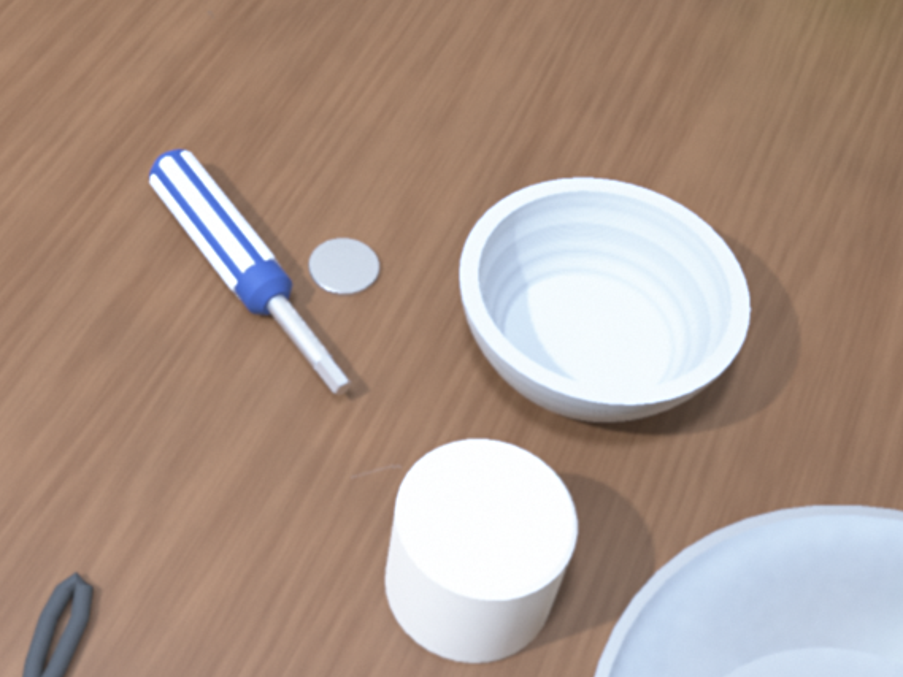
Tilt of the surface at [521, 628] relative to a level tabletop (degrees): 90
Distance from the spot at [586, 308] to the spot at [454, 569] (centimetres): 11.3
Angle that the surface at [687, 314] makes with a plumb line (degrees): 30
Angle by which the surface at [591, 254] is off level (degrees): 59
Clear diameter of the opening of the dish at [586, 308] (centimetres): 6.7
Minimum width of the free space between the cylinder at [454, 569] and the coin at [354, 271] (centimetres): 7.4
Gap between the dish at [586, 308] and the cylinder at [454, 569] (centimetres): 2.4
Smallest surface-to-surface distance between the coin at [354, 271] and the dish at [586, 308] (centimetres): 3.1
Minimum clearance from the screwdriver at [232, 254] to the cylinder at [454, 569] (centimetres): 4.1
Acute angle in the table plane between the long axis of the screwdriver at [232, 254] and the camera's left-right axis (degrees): 54
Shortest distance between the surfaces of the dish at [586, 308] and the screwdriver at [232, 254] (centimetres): 3.5
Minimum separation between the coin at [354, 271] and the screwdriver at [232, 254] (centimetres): 1.0
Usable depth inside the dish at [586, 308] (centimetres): 2.4
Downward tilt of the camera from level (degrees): 53
